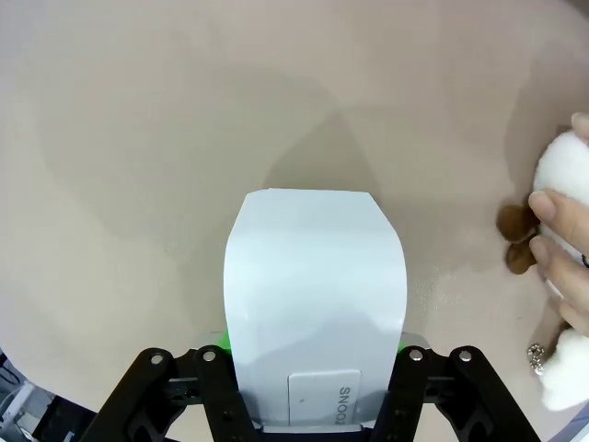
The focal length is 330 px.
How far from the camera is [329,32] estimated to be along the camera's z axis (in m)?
0.120

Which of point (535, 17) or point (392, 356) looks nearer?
point (392, 356)

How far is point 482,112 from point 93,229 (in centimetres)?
20.4

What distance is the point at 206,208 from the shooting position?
0.500ft

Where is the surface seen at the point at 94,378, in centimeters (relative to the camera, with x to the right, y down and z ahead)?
(-15.8, 11.9, 21.0)

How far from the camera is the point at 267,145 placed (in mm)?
140

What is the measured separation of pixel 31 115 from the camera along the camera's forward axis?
0.134 m

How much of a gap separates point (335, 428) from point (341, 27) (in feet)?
0.479

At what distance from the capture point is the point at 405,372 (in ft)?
0.304

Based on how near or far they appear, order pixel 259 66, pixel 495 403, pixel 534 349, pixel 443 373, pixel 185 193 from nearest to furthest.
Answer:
1. pixel 495 403
2. pixel 443 373
3. pixel 259 66
4. pixel 185 193
5. pixel 534 349

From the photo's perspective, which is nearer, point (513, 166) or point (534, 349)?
point (513, 166)

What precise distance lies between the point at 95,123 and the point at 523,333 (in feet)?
0.920

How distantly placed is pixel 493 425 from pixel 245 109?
14.5 centimetres

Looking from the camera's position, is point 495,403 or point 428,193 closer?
point 495,403

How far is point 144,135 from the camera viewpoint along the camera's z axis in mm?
139

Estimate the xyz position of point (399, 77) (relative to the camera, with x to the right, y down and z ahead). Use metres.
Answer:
(0.044, -0.063, 0.126)

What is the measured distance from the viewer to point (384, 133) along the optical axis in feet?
0.447

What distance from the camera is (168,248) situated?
161 mm

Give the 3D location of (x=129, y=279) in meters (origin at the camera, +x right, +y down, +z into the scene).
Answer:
(-0.093, 0.029, 0.170)

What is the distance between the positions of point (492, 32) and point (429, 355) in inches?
5.47

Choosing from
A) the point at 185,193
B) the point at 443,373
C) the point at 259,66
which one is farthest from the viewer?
the point at 185,193

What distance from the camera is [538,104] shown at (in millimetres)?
125

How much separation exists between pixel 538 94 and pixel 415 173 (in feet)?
0.258
